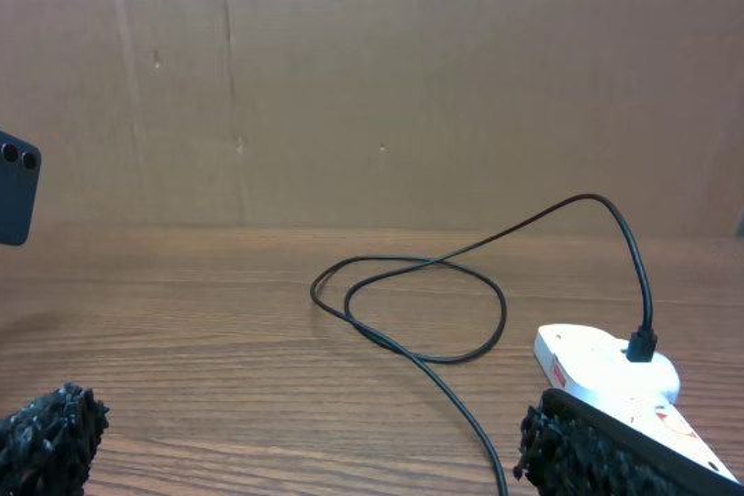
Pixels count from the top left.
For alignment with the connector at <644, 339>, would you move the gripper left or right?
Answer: right
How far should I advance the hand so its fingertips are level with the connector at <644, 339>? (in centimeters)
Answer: 16.1
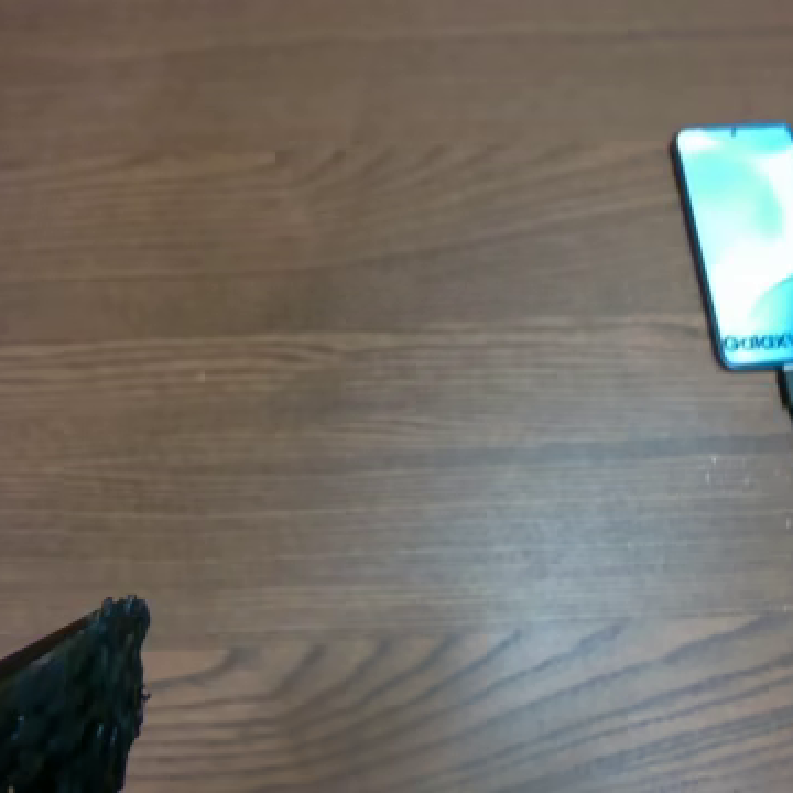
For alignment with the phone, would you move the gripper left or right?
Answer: right
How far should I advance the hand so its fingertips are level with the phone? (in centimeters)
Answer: 31.3
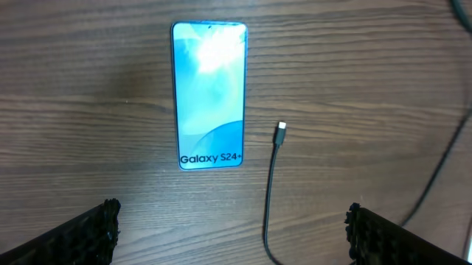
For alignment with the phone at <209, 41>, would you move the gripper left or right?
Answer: left
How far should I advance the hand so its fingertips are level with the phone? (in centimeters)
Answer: 18.5
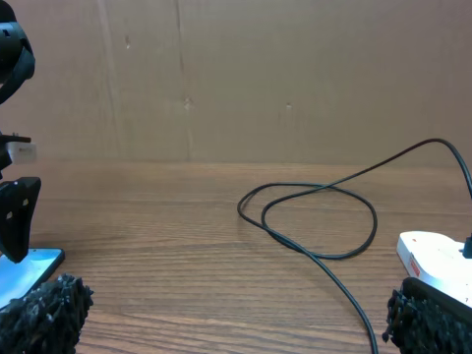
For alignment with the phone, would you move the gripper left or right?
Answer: left
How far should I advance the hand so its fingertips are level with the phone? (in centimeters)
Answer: 19.2
